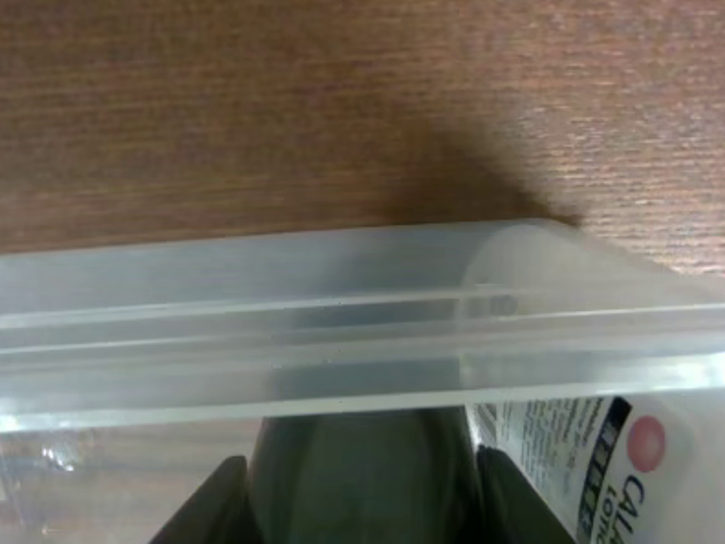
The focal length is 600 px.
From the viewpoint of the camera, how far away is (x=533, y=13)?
0.458 feet

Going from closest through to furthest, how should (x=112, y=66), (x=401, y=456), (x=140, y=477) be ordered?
1. (x=401, y=456)
2. (x=112, y=66)
3. (x=140, y=477)

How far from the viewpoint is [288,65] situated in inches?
5.55

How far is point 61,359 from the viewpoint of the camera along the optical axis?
0.500 ft

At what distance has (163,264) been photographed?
15.4 cm

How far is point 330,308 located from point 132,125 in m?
0.067

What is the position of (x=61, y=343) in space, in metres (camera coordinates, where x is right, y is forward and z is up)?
(-0.080, 0.155, -0.019)

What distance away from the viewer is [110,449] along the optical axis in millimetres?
169

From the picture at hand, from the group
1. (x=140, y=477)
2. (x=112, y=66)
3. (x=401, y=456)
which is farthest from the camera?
(x=140, y=477)

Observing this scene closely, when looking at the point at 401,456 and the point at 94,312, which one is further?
the point at 94,312

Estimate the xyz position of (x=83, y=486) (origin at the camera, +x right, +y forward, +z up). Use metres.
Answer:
(-0.083, 0.172, -0.064)

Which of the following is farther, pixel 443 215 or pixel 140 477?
pixel 140 477

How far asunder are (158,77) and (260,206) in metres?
0.039

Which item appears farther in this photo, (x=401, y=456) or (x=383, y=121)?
(x=383, y=121)

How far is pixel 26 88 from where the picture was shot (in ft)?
0.461

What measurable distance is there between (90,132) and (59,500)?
11.0cm

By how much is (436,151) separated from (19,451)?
146mm

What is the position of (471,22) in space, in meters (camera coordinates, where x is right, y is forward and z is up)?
(0.025, 0.140, 0.058)

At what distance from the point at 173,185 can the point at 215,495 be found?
92 millimetres

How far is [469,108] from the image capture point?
0.145 metres

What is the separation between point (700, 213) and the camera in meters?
0.154

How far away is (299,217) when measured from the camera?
0.495 ft

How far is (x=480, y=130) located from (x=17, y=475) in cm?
16.3
